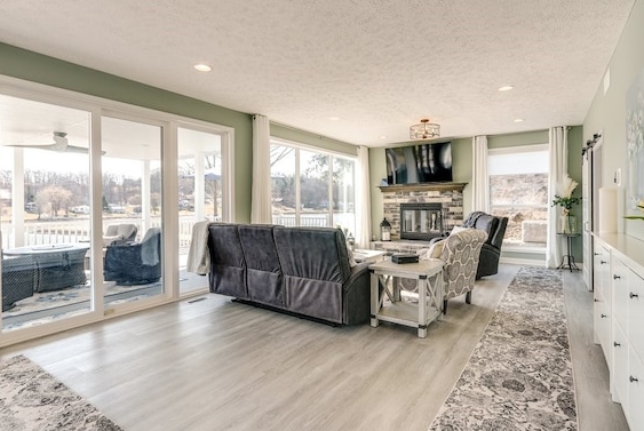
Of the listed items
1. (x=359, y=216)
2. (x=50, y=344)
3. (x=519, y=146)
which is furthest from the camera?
(x=359, y=216)

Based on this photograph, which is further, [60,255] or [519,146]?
[519,146]

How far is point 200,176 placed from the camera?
15.7 feet

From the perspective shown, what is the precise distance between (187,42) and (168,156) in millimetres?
1687

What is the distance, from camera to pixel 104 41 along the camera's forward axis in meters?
2.97

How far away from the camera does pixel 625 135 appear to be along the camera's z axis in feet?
9.12

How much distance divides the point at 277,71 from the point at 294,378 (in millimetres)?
2912

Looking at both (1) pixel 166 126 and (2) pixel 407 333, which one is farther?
(1) pixel 166 126

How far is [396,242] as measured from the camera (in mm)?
7934

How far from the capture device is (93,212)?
12.0 feet

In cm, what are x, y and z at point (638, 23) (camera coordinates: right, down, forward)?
(213, -129, 234)

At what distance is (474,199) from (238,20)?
5.90 metres

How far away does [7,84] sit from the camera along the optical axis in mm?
3034

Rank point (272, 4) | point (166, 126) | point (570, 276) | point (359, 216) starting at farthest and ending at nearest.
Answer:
1. point (359, 216)
2. point (570, 276)
3. point (166, 126)
4. point (272, 4)

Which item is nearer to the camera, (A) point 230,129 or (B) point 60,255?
(B) point 60,255

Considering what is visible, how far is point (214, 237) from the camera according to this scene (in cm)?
423

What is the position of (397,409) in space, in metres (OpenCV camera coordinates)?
(0.44, 1.13, 2.07)

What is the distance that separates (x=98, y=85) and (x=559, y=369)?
4836 millimetres

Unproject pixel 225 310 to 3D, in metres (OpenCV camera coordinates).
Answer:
(-1.09, 1.07, 4.02)

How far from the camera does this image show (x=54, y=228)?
342 cm

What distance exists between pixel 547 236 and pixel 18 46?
783 centimetres

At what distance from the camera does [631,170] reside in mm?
2518

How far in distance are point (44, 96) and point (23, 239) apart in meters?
1.34
